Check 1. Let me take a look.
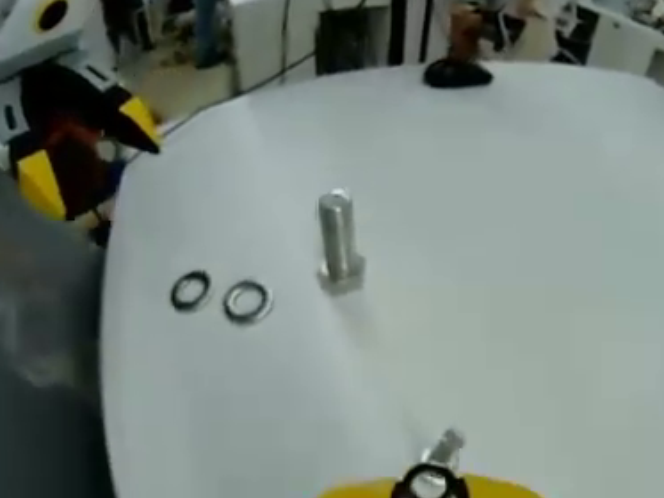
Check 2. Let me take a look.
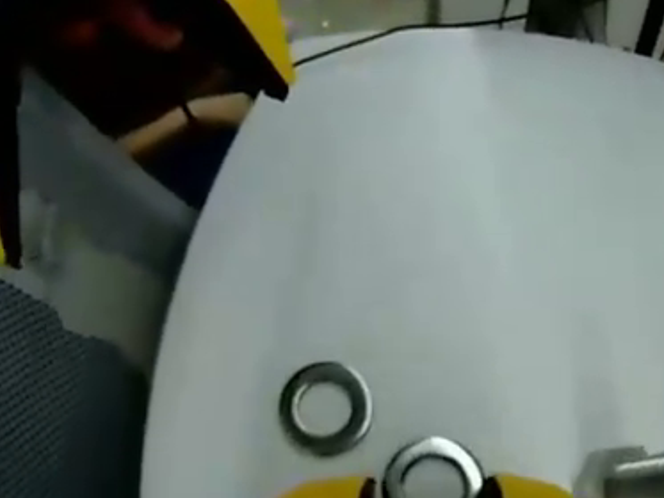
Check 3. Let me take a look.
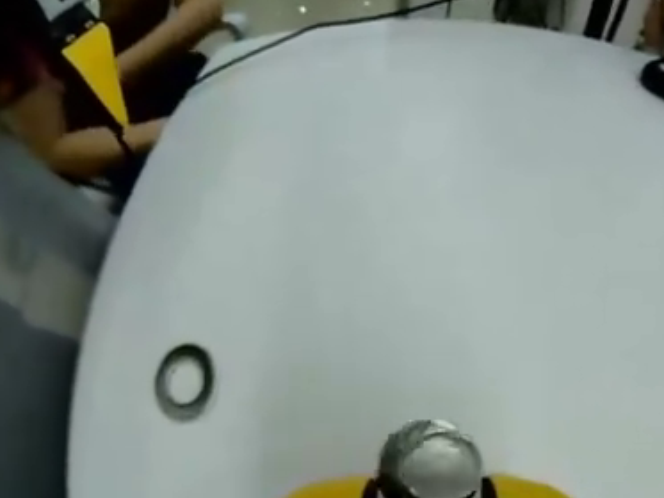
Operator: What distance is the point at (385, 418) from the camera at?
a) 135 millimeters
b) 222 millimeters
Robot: a
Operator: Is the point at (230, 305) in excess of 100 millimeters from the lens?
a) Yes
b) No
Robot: a
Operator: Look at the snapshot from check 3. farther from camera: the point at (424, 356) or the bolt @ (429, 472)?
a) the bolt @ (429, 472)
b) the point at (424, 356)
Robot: b
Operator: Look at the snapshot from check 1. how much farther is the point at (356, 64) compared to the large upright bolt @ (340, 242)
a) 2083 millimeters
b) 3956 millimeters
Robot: a
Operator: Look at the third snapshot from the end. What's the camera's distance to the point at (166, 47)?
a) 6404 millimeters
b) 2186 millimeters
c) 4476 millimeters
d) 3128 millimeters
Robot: c
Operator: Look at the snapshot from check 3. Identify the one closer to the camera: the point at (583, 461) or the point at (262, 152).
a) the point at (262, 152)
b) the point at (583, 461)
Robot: b
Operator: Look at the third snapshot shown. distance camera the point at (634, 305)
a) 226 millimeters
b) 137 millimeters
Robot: b
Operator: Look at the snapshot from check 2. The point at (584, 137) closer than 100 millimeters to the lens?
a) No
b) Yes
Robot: a
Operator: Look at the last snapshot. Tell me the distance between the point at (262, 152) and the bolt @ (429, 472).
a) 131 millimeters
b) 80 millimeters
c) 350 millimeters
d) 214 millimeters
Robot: d
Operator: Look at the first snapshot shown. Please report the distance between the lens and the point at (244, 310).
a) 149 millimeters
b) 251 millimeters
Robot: b
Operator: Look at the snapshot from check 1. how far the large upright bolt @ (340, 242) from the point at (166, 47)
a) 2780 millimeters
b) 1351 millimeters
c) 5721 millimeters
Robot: c
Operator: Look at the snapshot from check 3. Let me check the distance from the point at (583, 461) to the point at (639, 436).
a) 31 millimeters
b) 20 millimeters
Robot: a
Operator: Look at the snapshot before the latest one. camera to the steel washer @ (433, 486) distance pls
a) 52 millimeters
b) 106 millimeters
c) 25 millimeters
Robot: b
